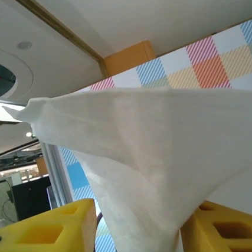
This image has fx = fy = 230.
hey which is further back, the napkin at (x=171, y=151) or the spot at pixel (x=105, y=2) the spot at pixel (x=105, y=2)
hey which is further back, the spot at pixel (x=34, y=22) or the spot at pixel (x=165, y=173) the spot at pixel (x=34, y=22)
hey which is further back, the spot at pixel (x=201, y=244) or the spot at pixel (x=24, y=34) the spot at pixel (x=24, y=34)
Find the distance between the spot at pixel (x=139, y=118) and the camera. Answer in inches. Roughly is fine. Spell it out. three inches
How far from the camera would you say the spot at pixel (x=100, y=166) is in inches? Roughly is fine. Spell it out. four inches
Using depth, how far is the spot at pixel (x=34, y=22) from the napkin at (x=171, y=151) in inches? Roughly is fine. Spell it out. eighty-four inches
Distance, the spot at pixel (x=139, y=118) to the spot at pixel (x=100, y=166) in inches? Roughly is fine. Spell it out. one inch
How far is the spot at pixel (x=24, y=34) to the spot at pixel (x=201, y=244) in inches? Roughly is fine. Spell it out. eighty-nine inches
